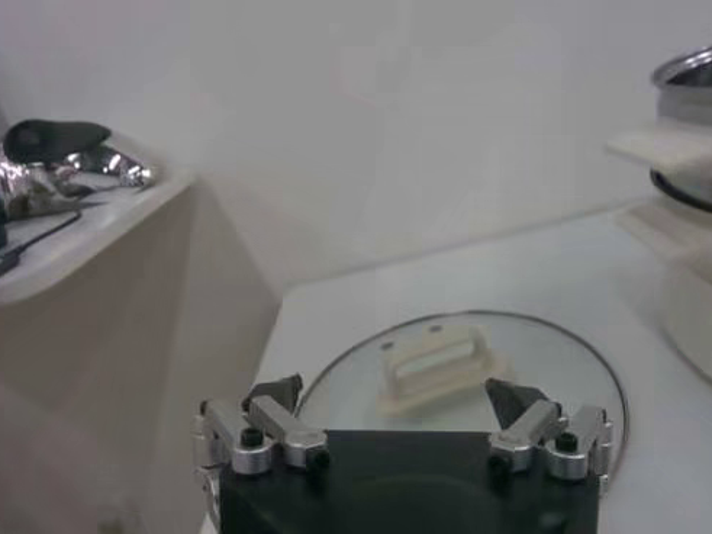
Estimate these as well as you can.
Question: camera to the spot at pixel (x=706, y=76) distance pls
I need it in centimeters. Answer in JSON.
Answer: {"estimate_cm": 36.2}

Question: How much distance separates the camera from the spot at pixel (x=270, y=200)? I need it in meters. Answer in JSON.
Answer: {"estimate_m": 0.669}

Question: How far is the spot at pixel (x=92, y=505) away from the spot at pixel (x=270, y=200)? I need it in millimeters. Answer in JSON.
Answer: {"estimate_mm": 726}

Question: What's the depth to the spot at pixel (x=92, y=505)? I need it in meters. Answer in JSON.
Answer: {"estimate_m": 0.935}

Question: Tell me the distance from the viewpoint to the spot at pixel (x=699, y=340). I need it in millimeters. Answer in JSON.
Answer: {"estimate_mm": 343}

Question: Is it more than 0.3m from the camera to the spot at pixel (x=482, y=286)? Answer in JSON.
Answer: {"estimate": true}

